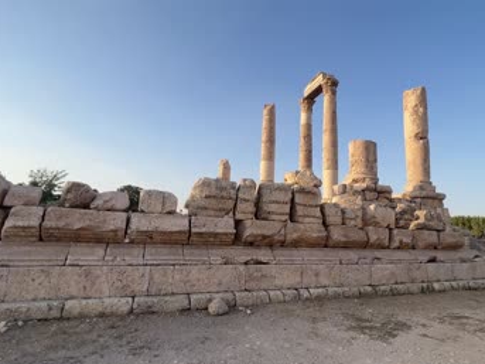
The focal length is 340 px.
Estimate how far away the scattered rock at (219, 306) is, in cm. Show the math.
Opposite edges: (207, 307), (229, 307)
Actual size ≈ 32.2 cm
Size in the image = 229 − 207 = 22 px
Depth = focal length × actual size ÷ size in the image = 340 × 32.2 ÷ 22 = 497.6 cm
